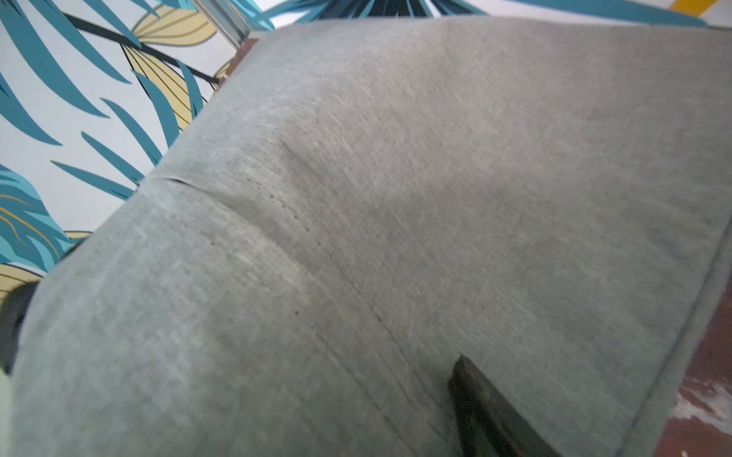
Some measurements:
farther from camera: point x=65, y=106 or point x=339, y=120?
=> Comparing point x=65, y=106 with point x=339, y=120, the object at greater depth is point x=65, y=106.
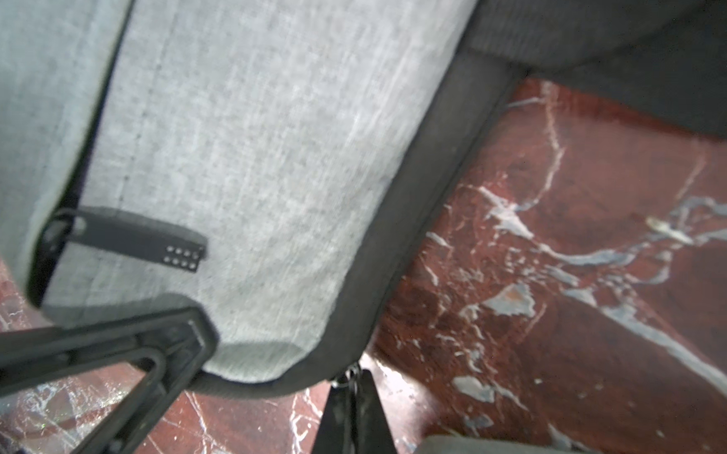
farther from camera: point x=233, y=230 or point x=487, y=413?
=> Comparing point x=233, y=230 with point x=487, y=413, the object at greater depth is point x=487, y=413.
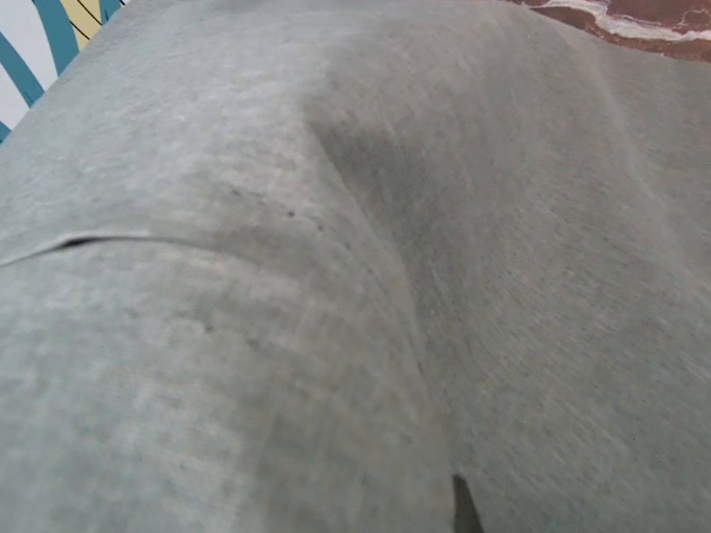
farther from camera: point x=461, y=467 or point x=37, y=336?
=> Comparing point x=461, y=467 with point x=37, y=336, the object at greater depth is point x=461, y=467.
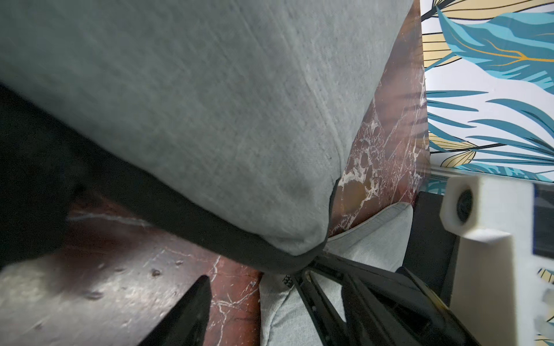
farther from camera: point x=249, y=282 or point x=57, y=250?
=> Comparing point x=249, y=282 with point x=57, y=250, the object at greater depth is point x=249, y=282.
